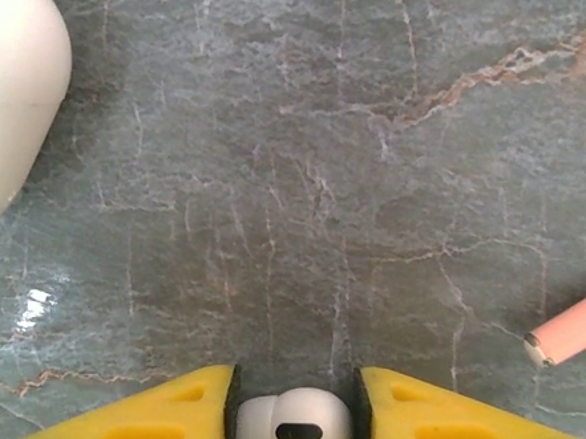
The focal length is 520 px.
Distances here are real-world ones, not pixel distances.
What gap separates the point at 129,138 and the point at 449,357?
6.7cm

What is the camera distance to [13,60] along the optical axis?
67 millimetres

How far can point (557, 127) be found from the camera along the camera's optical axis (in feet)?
0.261

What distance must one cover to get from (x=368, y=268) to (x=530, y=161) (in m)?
0.031

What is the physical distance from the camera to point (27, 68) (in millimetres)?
68

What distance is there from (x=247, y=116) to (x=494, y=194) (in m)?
0.042

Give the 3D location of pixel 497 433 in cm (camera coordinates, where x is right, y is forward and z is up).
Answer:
(2.6, 6.7, -2.7)

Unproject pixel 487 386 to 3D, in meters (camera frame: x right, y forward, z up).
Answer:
(0.035, 0.093, -0.030)

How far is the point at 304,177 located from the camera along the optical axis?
0.278ft

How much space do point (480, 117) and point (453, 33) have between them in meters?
0.014

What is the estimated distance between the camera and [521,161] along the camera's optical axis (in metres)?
0.082

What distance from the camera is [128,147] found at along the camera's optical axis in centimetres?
8.6

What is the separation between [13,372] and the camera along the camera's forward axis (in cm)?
10.0

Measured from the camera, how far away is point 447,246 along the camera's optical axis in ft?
0.283

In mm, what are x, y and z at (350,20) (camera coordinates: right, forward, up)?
(9, 77, 30)

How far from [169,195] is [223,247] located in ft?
0.042

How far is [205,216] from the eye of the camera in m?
0.088
